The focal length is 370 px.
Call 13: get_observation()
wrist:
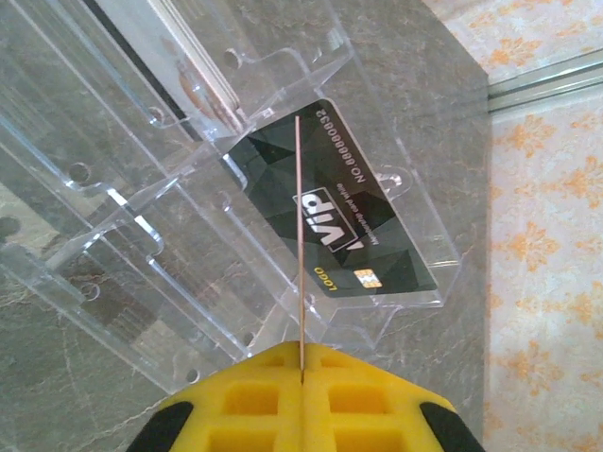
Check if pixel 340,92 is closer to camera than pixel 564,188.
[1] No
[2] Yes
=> 2
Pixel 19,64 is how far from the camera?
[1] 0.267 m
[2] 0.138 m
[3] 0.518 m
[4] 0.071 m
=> 2
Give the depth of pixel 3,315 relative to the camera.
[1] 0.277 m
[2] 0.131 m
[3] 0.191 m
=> 2
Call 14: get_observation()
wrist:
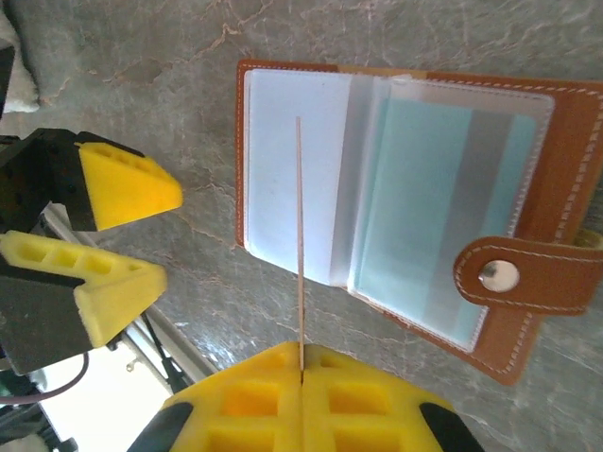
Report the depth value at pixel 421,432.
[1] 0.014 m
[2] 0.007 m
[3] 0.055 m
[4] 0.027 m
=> 3
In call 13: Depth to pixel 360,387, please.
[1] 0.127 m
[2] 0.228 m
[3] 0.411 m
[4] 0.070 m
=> 4
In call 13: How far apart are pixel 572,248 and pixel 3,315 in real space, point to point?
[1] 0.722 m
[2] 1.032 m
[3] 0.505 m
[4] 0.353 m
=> 3
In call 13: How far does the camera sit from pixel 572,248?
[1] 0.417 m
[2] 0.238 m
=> 1
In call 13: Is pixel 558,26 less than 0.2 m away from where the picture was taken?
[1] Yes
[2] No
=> 2
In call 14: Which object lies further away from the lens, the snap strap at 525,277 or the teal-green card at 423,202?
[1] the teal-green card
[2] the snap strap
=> 1
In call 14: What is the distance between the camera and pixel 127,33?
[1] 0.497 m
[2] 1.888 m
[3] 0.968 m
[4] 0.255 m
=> 4
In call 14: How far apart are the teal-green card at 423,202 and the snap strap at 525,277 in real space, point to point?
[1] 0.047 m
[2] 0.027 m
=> 1
